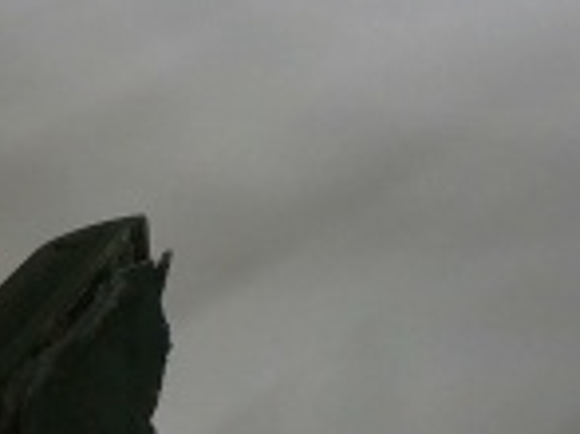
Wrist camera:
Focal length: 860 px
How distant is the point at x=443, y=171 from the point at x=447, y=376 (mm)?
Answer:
71 millimetres
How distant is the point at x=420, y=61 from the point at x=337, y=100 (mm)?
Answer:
33 millimetres
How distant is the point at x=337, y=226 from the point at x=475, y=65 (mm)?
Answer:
84 millimetres
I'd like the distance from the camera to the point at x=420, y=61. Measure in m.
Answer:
0.283 metres
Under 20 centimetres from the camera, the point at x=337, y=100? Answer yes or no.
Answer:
no
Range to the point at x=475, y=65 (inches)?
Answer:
11.0 inches
